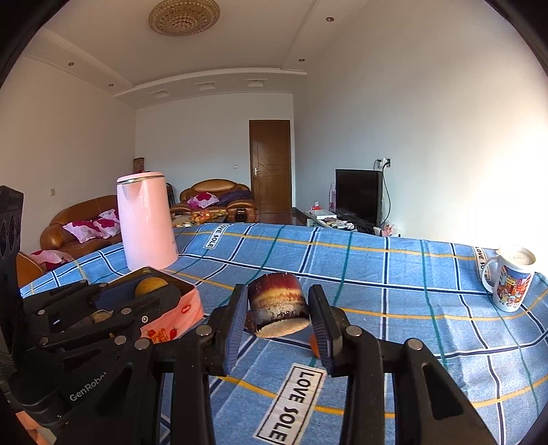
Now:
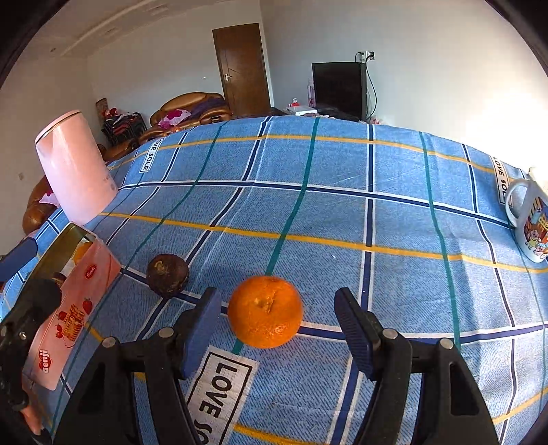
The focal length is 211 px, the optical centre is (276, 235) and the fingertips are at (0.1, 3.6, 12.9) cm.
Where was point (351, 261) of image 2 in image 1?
[374, 322]
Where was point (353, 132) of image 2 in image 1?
[375, 244]
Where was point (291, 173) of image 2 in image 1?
[333, 271]
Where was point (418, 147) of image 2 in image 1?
[418, 251]
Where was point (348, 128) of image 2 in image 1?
[372, 241]
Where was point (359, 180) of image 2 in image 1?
[378, 277]
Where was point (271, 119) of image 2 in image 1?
[318, 230]
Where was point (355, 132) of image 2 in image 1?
[377, 244]
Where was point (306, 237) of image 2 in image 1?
[346, 308]
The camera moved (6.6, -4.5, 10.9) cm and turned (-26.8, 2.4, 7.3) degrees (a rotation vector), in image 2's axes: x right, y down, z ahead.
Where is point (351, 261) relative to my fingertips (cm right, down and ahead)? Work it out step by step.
Same point in image 1: (374, 322)
Lens distortion: too large to triangulate
Depth ≈ 16.4 cm
Right of the camera ≈ 6.2 cm
Down from the camera ≈ 2.1 cm
Offset = (right, down, depth) - fingertips = (6.2, 2.1, 16.4) - (0.1, 3.6, 12.9) = (6.1, -1.5, 3.5) cm
Is that point where the fingertips would close? no
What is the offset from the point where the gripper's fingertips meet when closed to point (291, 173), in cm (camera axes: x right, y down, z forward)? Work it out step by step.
Same point in image 1: (333, 271)
Lens distortion: too large to triangulate
Depth ≈ 25.0 cm
Right of the camera ≈ 1.8 cm
Down from the camera ≈ -7.6 cm
Offset = (right, down, depth) - fingertips = (1.8, -7.6, 25.0) - (0.1, 3.6, 12.9) = (1.7, -11.2, 12.1) cm
Is that point where the fingertips would close? no
